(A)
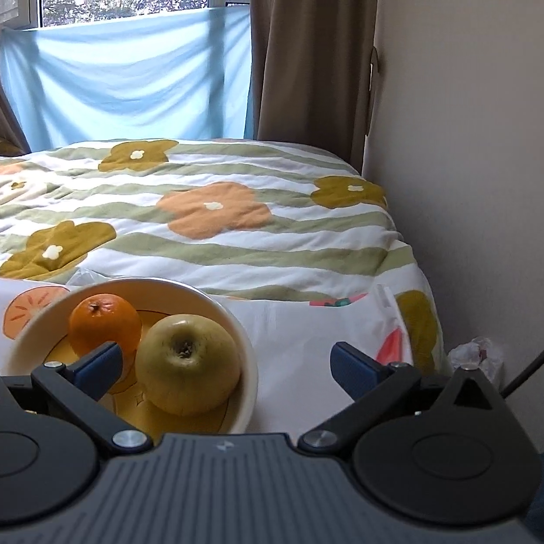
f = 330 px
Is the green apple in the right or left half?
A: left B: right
A: left
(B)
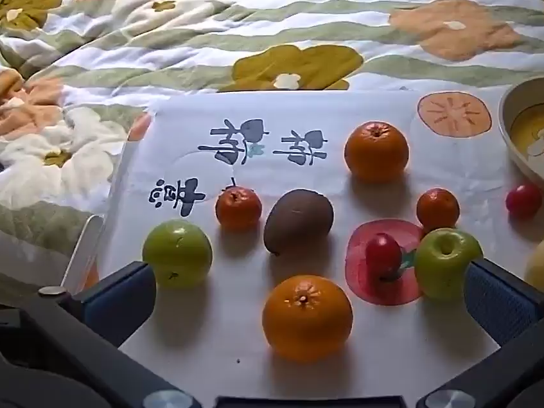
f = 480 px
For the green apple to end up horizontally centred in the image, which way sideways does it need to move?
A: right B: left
B: left
